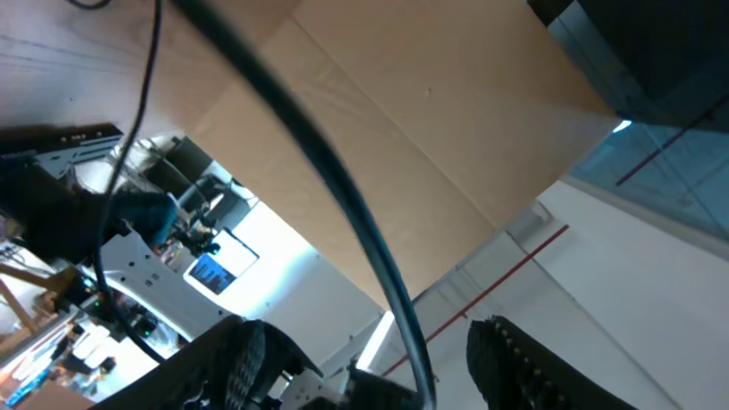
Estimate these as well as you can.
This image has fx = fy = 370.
camera range to point 234,270: 308 cm
closer one (point 475,256, point 622,49): Point 622,49
camera depth of point 384,149: 96 cm
distance from point 384,149 to point 622,49: 62 cm
estimated depth of point 531,236: 314 cm
point 44,91 camera depth: 41 cm
distance camera to point 338,329: 371 cm
Euclidean point 234,270–point 44,91: 285 cm
